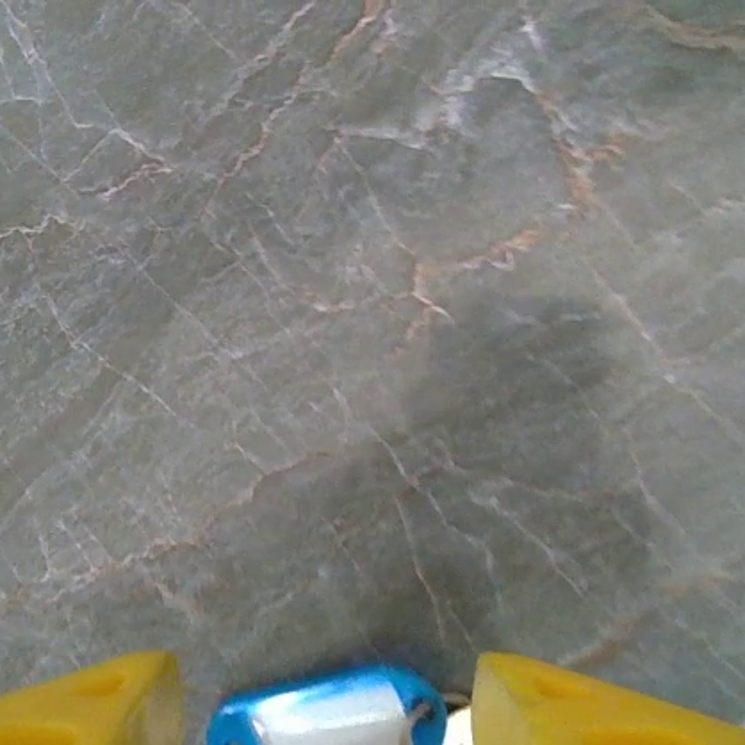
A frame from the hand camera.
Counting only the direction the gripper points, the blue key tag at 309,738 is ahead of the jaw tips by 0.8 in.
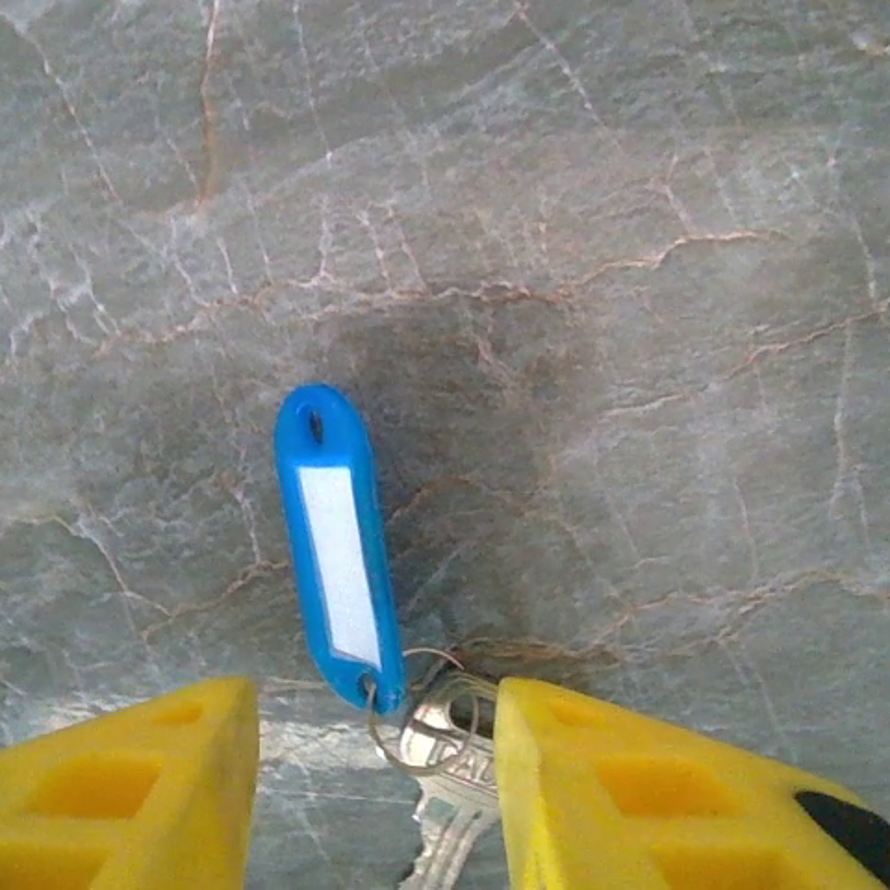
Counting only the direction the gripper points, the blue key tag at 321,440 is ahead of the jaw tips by 0.6 in.
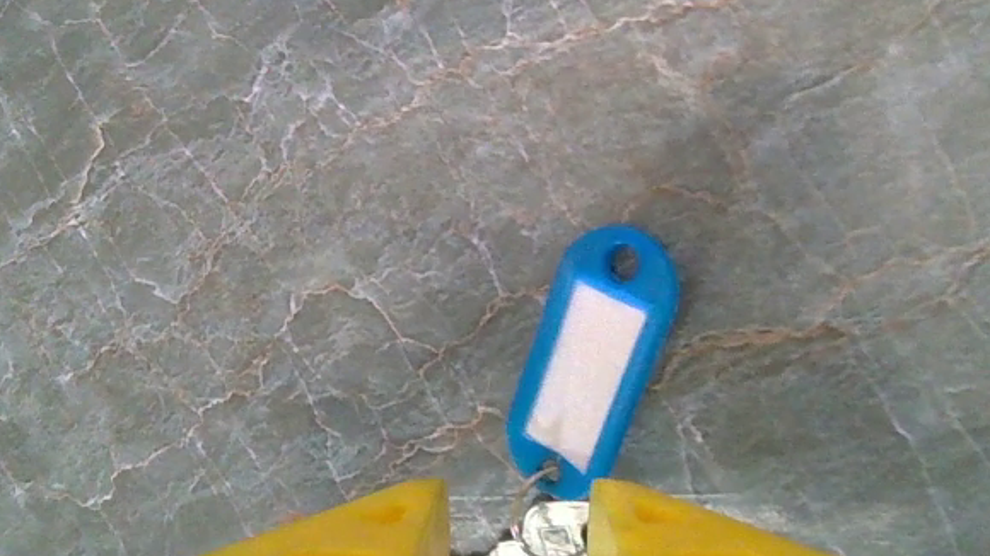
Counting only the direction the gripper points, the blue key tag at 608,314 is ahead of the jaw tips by 1.0 in.
